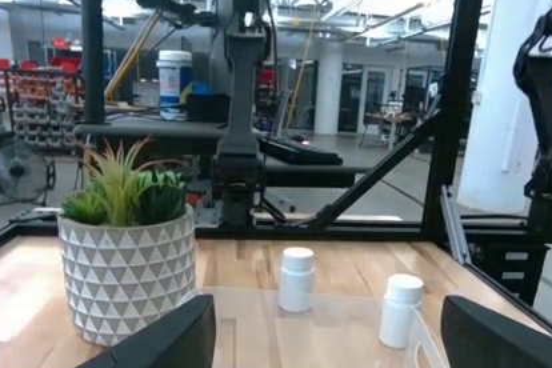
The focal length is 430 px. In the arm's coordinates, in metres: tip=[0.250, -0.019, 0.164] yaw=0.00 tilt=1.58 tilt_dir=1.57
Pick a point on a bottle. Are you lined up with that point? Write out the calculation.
Bottle: pixel (298, 256)
Spot straight below the gripper: below the image
Offset right in the image ≈ 0.004 m
Offset up in the image ≈ 0.373 m
Image right, in the arm's axes = (cos(yaw), sin(yaw)) = (cos(0.00), sin(0.00)) = (1.000, 0.000)
Image up, in the arm's axes = (-sin(yaw), cos(yaw)) = (0.000, 1.000)
Move = offset right × image right + offset up × image up = 0.004 × (1.000, 0.000) + 0.373 × (0.000, 1.000) = (0.004, 0.373) m
Target = tip + move = (0.250, -0.019) + (0.004, 0.373) = (0.254, 0.354) m
Length of the move = √(0.004² + 0.373²) = 0.373 m
Lined up (within 0.02 m)? 0.373 ≥ 0.02, so no
